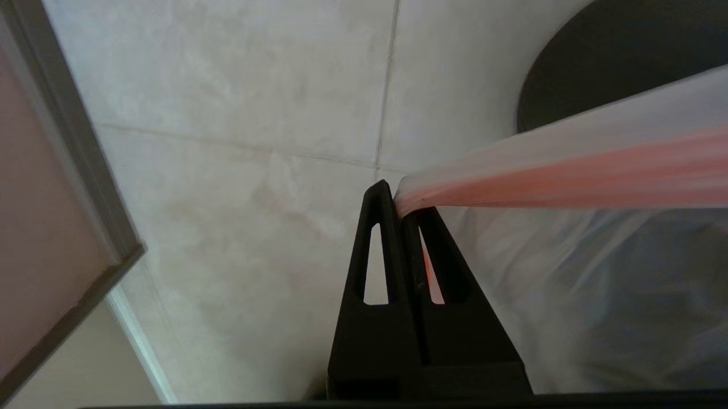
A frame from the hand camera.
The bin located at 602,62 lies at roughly 262 mm from the camera.
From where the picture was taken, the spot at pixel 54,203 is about 384 mm away.
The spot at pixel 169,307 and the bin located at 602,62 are 627 mm apart.
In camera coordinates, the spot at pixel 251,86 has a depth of 343 mm.
